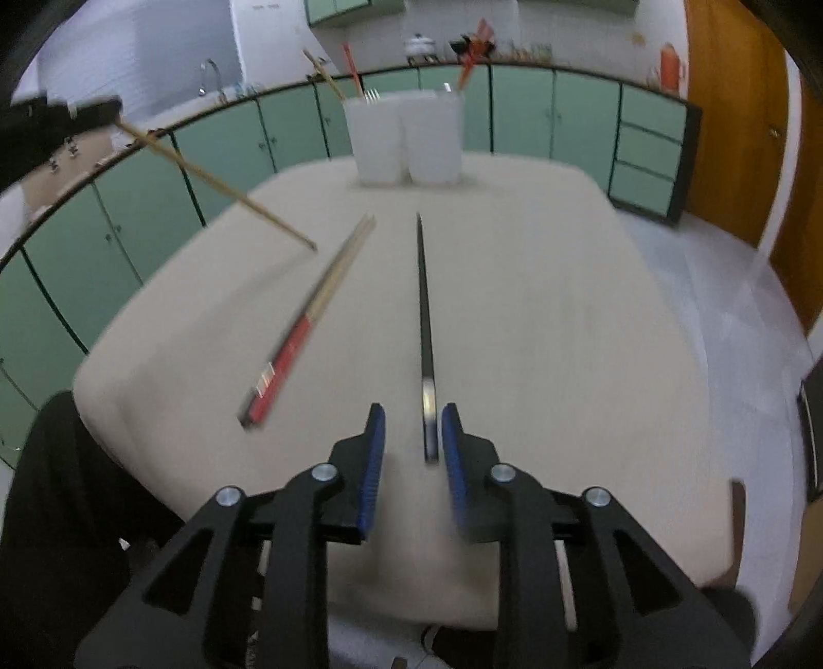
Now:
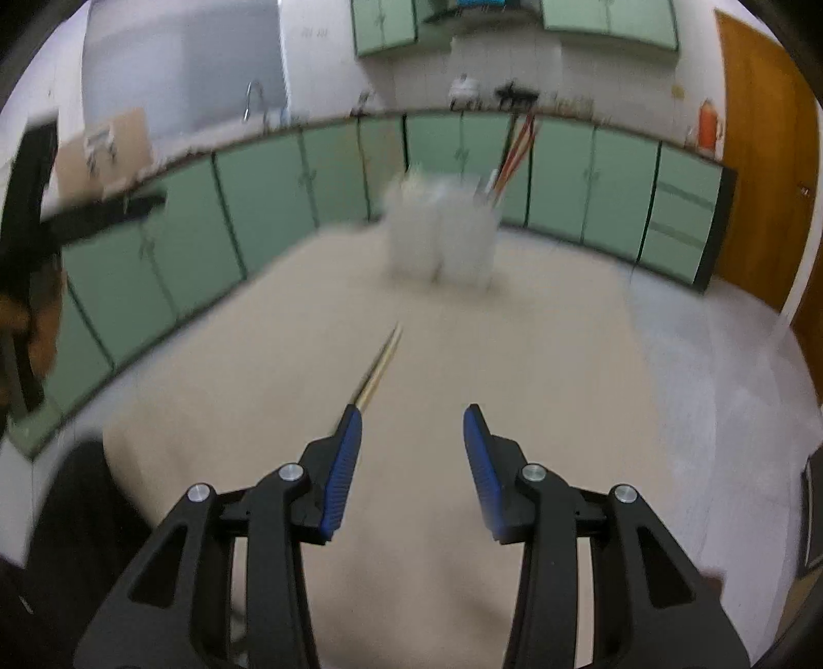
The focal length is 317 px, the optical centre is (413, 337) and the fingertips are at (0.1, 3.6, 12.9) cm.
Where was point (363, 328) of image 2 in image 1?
[331, 223]
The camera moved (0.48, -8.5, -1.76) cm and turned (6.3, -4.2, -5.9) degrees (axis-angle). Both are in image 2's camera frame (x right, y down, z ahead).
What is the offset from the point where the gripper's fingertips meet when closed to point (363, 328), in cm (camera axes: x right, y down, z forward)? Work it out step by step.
In image 1: (331, 223)
Lens distortion: too large to triangulate
Estimated depth ≈ 36.0 cm
Right of the camera = (x - centre x) · depth / focal length = (363 - 413) · 36.0 / 317 = -5.7 cm
Down from the camera = (y - centre y) · depth / focal length = (328 - 337) · 36.0 / 317 = -1.0 cm
Offset = (right, down, depth) - fingertips = (-5.7, -1.0, 36.0) - (0.1, 3.6, 12.9) = (-5.8, -4.6, 23.1) cm
Between the fingers? no
